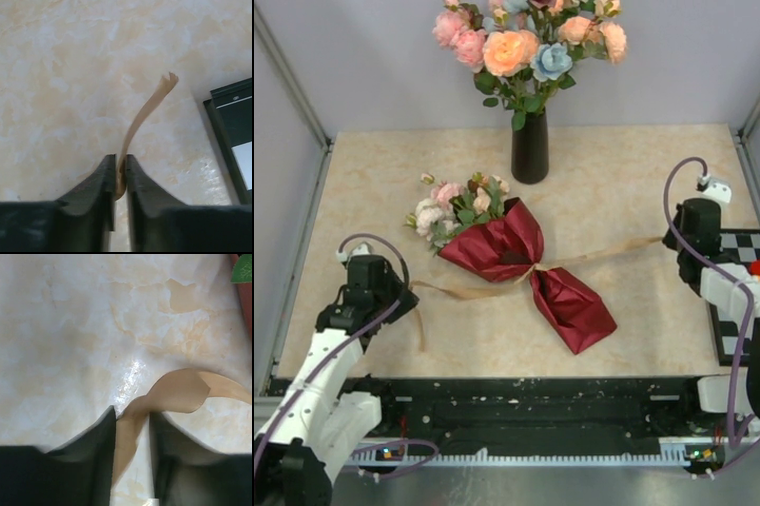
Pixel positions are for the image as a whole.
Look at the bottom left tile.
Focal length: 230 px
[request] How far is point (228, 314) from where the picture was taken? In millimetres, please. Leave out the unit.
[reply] 229
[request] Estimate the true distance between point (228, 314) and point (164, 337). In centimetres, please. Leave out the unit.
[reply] 7.7
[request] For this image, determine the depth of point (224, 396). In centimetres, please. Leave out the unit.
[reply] 25.7
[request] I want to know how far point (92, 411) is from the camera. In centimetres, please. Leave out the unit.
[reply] 20.7
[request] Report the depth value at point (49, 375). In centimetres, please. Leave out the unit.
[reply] 18.6
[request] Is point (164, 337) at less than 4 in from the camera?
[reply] Nope.
